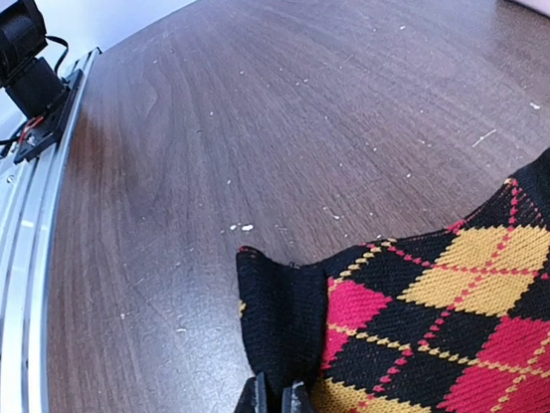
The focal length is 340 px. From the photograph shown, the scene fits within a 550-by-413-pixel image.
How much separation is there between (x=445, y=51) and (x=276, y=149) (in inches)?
5.14

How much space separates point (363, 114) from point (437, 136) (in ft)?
0.134

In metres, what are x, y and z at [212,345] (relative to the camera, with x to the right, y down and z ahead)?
(-0.023, 0.051, 0.116)

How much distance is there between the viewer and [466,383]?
7.8 centimetres

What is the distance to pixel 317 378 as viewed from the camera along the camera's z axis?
95mm

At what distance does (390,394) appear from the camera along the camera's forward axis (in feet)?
0.278

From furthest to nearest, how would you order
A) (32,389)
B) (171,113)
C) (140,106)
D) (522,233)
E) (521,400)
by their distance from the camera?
(140,106) > (171,113) > (32,389) > (522,233) > (521,400)

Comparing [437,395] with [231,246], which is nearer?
[437,395]

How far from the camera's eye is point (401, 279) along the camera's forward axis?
104 mm

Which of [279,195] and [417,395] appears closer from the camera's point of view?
[417,395]

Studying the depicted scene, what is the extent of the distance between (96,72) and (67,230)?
30.4 centimetres

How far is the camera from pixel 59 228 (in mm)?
194

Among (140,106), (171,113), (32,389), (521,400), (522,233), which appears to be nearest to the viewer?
(521,400)

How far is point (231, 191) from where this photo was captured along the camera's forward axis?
16.2cm

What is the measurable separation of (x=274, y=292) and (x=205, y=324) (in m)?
0.034

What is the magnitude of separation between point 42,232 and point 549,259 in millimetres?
280

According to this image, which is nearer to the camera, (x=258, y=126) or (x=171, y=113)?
(x=258, y=126)

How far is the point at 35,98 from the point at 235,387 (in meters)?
0.377

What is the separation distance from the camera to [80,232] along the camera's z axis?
0.184m

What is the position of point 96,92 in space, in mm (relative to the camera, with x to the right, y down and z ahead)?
(-203, -131, 334)

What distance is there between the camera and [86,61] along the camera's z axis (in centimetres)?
46.5

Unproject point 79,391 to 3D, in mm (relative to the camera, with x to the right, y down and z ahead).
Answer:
(-87, 83, 117)

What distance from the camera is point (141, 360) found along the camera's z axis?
0.120m
